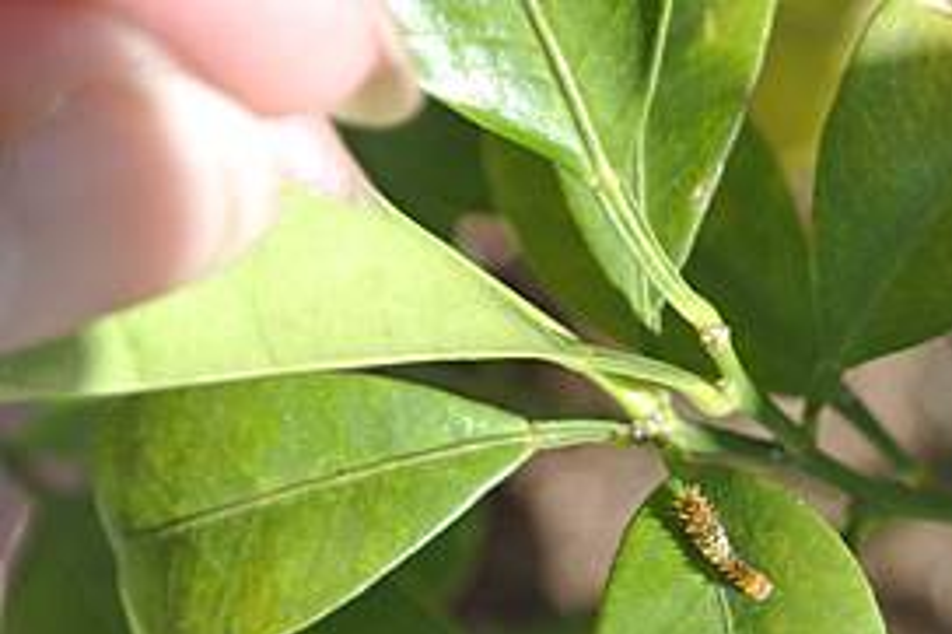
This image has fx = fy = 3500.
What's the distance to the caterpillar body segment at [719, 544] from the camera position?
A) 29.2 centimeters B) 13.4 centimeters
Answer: A
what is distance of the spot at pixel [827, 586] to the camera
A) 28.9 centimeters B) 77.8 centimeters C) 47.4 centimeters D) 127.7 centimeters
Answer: A
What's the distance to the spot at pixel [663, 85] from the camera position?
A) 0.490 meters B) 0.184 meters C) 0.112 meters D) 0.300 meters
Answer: D
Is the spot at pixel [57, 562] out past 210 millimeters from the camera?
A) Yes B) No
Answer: A
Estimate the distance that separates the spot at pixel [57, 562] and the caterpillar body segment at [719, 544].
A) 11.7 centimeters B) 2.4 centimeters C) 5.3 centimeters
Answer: A
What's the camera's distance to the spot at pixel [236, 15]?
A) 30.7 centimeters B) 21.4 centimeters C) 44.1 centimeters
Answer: A
